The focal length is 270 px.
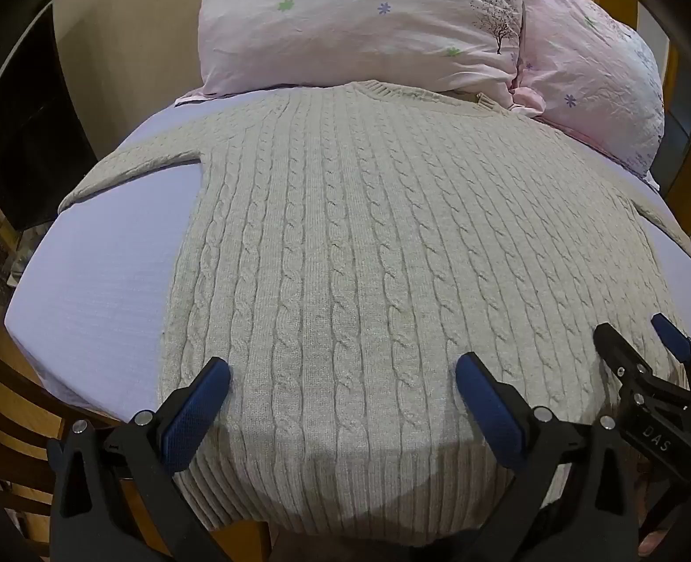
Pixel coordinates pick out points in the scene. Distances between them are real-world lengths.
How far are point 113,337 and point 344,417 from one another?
0.460 ft

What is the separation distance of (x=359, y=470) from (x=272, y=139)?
245 mm

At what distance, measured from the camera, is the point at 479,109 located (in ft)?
0.963

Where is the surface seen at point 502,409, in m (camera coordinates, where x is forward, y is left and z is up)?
(0.067, -0.048, -0.039)

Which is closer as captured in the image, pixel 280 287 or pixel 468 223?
pixel 280 287

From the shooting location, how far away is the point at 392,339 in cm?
11.4

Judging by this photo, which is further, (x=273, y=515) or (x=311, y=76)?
(x=311, y=76)

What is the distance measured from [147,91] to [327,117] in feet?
2.027

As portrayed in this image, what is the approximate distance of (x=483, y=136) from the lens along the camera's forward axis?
0.774 feet

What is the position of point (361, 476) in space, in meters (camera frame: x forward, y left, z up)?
(0.085, -0.006, -0.075)

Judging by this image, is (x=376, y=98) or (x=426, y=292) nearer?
(x=426, y=292)

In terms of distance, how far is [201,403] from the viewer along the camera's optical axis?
0.254ft

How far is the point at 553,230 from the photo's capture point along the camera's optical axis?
0.517 ft

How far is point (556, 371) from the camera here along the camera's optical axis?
0.100 metres

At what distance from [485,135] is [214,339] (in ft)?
1.010

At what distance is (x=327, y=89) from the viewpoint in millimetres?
298

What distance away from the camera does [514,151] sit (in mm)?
226

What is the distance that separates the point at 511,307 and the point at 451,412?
6.3 cm

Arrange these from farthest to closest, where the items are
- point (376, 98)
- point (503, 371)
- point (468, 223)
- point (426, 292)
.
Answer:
1. point (376, 98)
2. point (468, 223)
3. point (426, 292)
4. point (503, 371)

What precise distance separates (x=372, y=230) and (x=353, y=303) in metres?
0.048

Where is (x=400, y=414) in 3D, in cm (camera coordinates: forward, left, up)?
(9.7, -2.2, -5.2)

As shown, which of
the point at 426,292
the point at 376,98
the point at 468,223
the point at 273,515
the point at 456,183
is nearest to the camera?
the point at 273,515

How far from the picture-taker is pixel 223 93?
331 mm
